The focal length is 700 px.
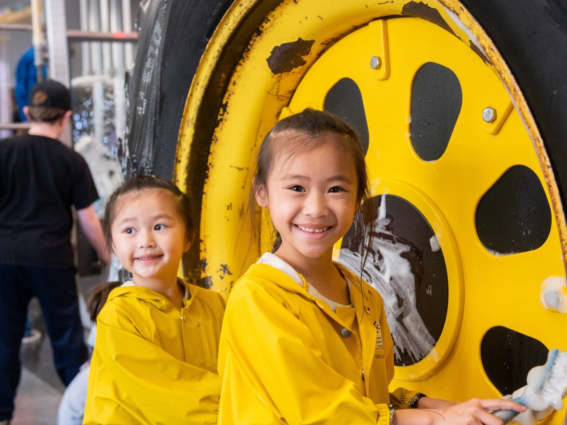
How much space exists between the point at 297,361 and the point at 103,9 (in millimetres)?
4751

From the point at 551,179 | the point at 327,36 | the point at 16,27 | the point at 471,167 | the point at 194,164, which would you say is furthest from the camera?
the point at 16,27

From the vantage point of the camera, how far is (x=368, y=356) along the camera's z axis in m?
1.01

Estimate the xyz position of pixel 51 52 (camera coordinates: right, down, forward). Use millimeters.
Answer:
(-1061, -730, 3187)

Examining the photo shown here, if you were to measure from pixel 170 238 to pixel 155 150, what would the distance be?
0.22 m

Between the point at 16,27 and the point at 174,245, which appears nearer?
the point at 174,245

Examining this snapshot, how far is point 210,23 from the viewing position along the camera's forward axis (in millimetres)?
1276

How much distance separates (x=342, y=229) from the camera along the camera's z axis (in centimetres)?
101

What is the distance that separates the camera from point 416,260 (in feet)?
3.57

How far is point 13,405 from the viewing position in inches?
104

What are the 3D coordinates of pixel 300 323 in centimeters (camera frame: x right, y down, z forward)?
(2, 15, 95)

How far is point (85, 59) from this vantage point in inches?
215

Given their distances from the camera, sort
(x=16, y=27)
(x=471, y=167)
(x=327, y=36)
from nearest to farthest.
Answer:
(x=471, y=167) → (x=327, y=36) → (x=16, y=27)

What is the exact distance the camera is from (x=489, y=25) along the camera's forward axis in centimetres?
71

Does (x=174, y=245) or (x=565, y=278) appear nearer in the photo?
(x=565, y=278)

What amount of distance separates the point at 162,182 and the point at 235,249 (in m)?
0.22

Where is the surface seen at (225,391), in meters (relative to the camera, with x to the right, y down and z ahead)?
(-0.09, 0.26, 1.02)

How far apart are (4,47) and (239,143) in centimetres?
512

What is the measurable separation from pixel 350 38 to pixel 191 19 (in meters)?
0.32

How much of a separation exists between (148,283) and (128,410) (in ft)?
0.83

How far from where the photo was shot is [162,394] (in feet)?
4.04

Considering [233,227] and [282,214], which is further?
[233,227]

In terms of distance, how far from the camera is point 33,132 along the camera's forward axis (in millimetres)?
2789
